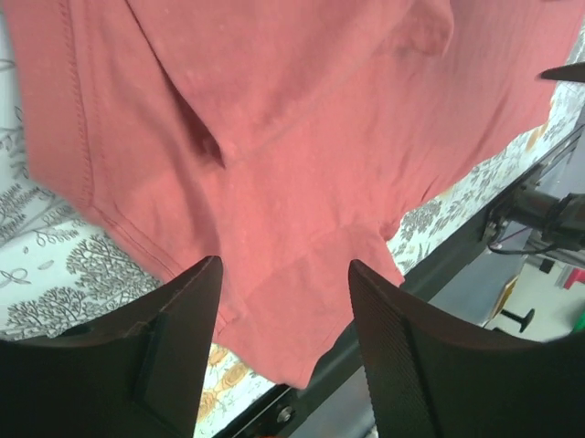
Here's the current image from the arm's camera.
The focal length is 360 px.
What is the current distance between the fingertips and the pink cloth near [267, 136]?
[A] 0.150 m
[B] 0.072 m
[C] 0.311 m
B
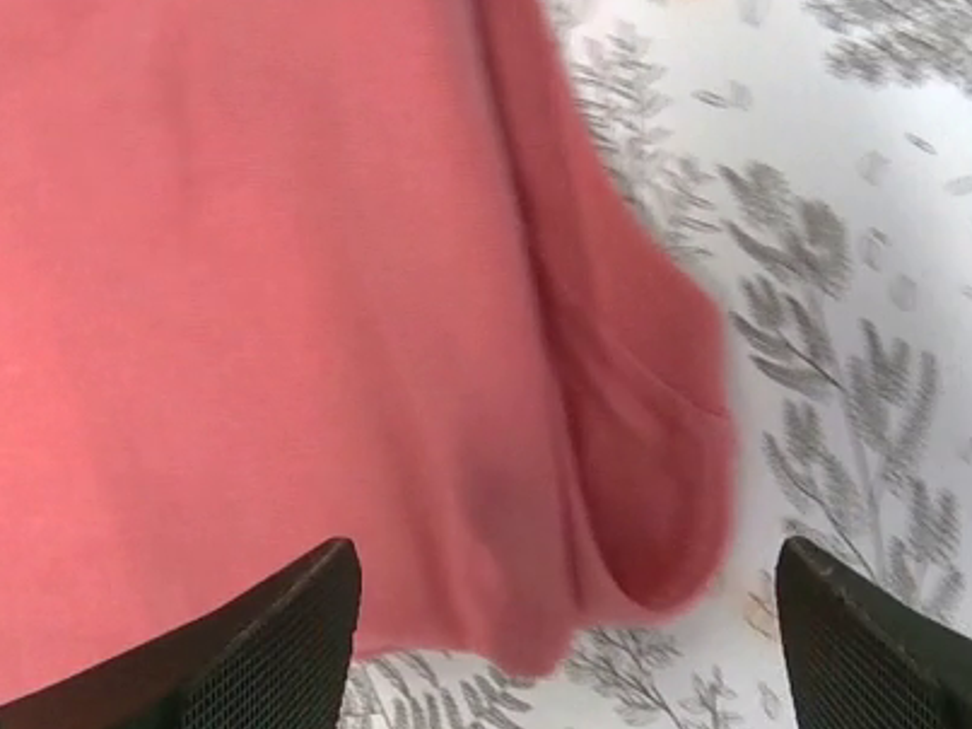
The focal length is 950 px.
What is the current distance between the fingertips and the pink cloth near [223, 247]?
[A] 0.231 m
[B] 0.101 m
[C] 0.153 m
B
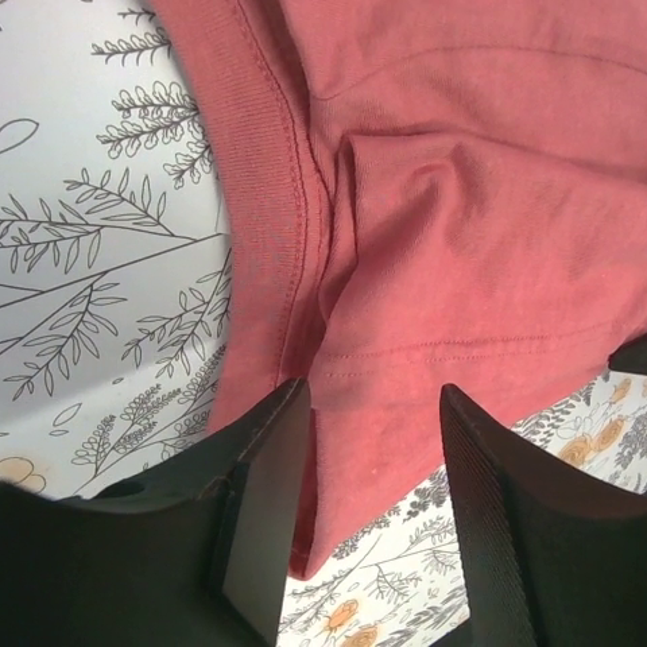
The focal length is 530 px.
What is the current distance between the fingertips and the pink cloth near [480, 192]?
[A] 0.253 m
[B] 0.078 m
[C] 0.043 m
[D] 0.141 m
B
